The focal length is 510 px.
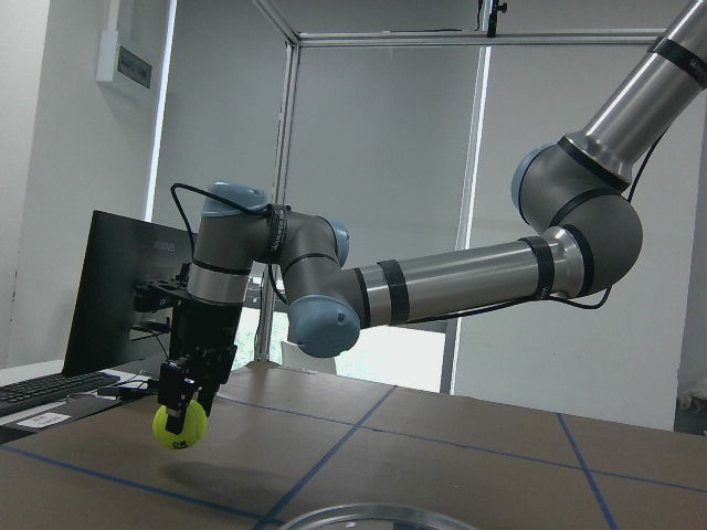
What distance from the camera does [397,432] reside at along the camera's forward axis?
0.938 meters

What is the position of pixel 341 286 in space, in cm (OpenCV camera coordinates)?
(-1.3, 2.2, 57.2)

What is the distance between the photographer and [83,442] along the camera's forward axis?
0.731m

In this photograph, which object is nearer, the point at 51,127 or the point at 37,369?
the point at 37,369

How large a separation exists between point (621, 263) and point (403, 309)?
10.00 inches

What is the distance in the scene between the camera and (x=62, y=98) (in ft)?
7.350

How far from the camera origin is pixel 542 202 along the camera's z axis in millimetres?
635

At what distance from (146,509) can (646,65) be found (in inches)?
29.69

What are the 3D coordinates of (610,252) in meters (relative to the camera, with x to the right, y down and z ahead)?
(0.288, -0.017, 0.575)

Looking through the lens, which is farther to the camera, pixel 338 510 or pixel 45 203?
pixel 45 203

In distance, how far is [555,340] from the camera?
7.532ft

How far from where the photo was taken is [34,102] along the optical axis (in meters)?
2.106

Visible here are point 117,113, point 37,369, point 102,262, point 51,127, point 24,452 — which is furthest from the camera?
point 117,113

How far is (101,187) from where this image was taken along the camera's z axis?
2.503 meters

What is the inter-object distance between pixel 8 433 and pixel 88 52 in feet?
6.826

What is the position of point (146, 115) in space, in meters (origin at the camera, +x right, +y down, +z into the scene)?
(-1.119, -0.821, 2.769)

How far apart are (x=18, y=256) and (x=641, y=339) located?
265.3cm

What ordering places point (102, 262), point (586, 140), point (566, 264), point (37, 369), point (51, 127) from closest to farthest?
point (566, 264)
point (586, 140)
point (102, 262)
point (37, 369)
point (51, 127)

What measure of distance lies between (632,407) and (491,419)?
147.2 cm

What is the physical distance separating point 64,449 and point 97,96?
219.4cm

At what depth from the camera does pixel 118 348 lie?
1.086 meters

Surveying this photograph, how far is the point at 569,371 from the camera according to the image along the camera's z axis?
227.6cm
